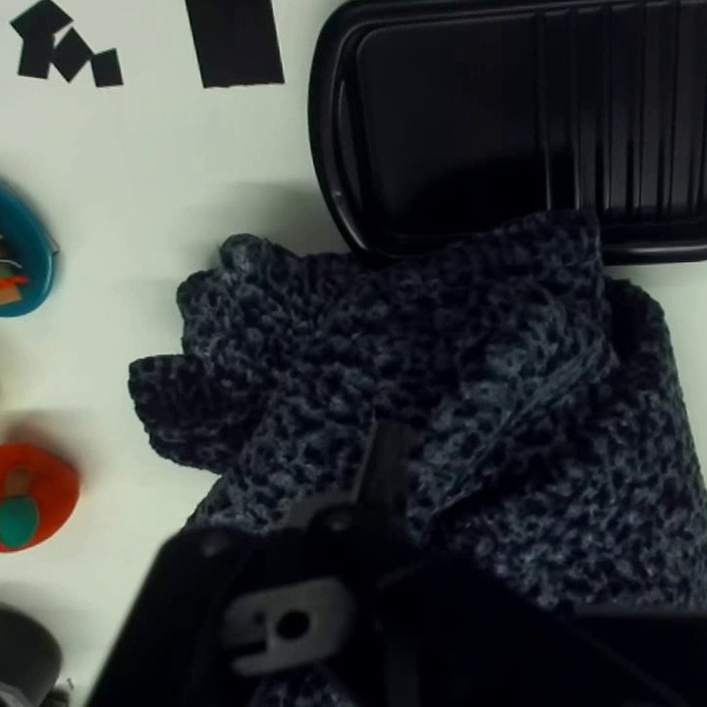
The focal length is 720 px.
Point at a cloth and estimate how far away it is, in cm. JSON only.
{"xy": [548, 477], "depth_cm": 31.9}
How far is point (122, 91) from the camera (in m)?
0.432
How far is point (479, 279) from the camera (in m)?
0.345
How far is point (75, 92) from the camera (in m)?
0.435
